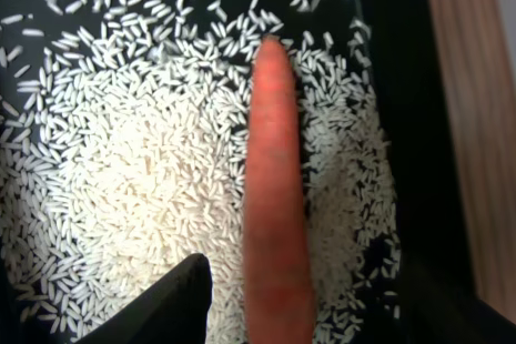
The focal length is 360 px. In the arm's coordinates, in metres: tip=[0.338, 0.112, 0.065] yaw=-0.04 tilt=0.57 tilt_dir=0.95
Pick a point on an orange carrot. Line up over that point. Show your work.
Orange carrot: pixel (279, 299)
Where the gripper would land: (260, 231)
Offset right in the image ≈ 0.006 m
Offset up in the image ≈ -0.025 m
Image right, in the arm's axes = (cos(yaw), sin(yaw)) = (cos(-0.04), sin(-0.04)) = (0.999, -0.040)
Image up, in the arm's axes = (-sin(yaw), cos(yaw)) = (0.040, 0.999)
Move = offset right × image right + offset up × image up = 0.006 × (0.999, -0.040) + (-0.025) × (0.040, 0.999) = (0.005, -0.025) m
Goal = tip + move = (0.338, 0.112) + (0.005, -0.025) = (0.343, 0.087) m
Distance to move = √(0.005² + (-0.025)²) = 0.025 m
Lined up before moving (within 0.02 m)? 0.025 ≥ 0.02, so no
